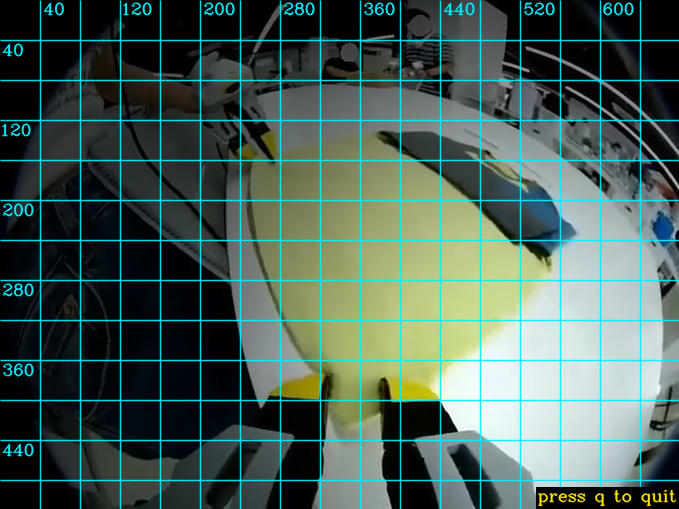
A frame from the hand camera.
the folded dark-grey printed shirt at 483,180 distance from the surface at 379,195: 15.1 centimetres
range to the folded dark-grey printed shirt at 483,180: 24.1 centimetres
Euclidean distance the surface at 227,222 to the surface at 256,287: 10.4 centimetres
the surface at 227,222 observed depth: 21.2 centimetres
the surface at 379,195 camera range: 22.4 centimetres
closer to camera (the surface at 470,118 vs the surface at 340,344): the surface at 340,344
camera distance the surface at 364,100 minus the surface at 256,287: 48.9 centimetres
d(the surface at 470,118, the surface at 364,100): 39.9 centimetres
